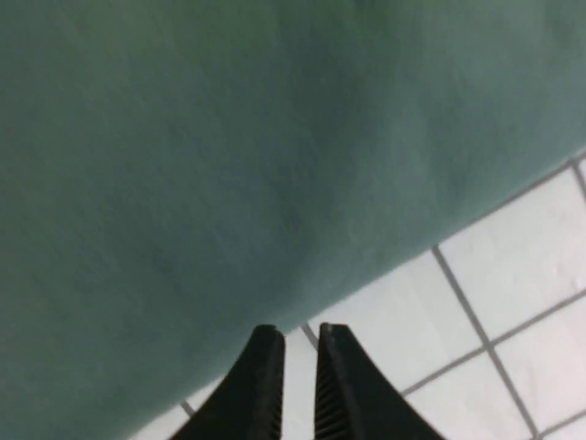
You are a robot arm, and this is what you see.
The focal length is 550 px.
The point at (452, 255) is at a depth of 16.5 cm.
The range from the camera to the point at (239, 300) is 16.4 cm.
The distance of the point at (514, 308) from the point at (148, 322) is about 11.2 cm.
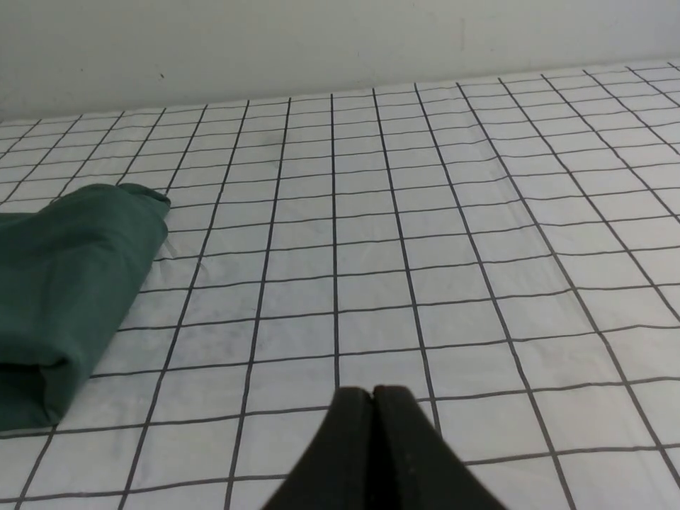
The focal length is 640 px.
The point at (123, 72) is at a depth of 75.7 cm.
The range from the camera to the point at (257, 409) is 32.5 cm.
The distance of the point at (123, 72) from the point at (132, 345) is about 47.8 cm.
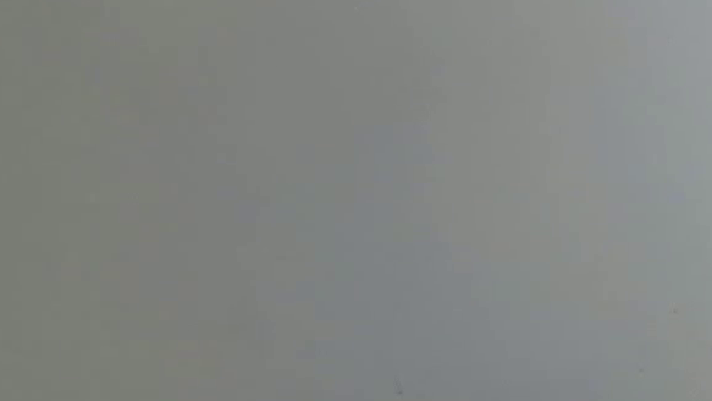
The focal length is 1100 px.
The point at (119, 42) is at a depth of 68.8 cm.
The range from the camera to the point at (352, 202) is 69.5 cm.
The distance of the point at (352, 202) from the point at (388, 127) is about 5.2 cm.
